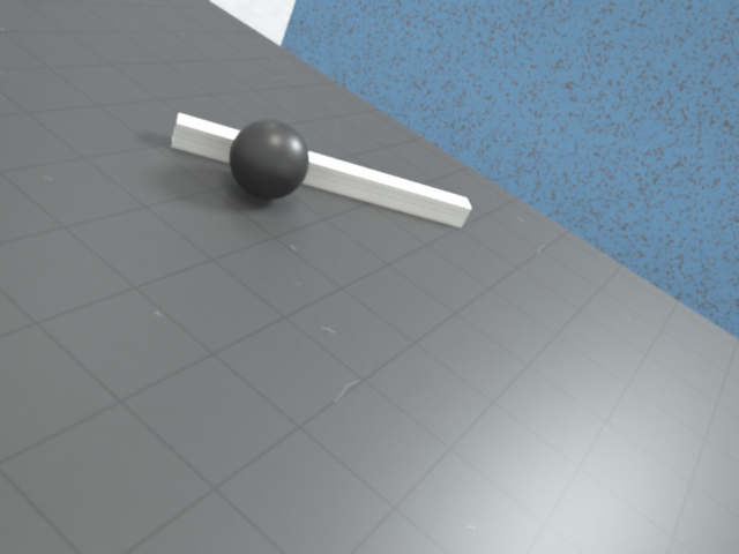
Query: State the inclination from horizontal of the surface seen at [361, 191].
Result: 90°
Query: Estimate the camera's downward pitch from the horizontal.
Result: 30°
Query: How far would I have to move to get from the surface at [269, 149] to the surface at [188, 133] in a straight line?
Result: 6.1 centimeters
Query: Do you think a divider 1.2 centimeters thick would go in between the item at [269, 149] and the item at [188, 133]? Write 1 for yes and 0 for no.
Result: 0
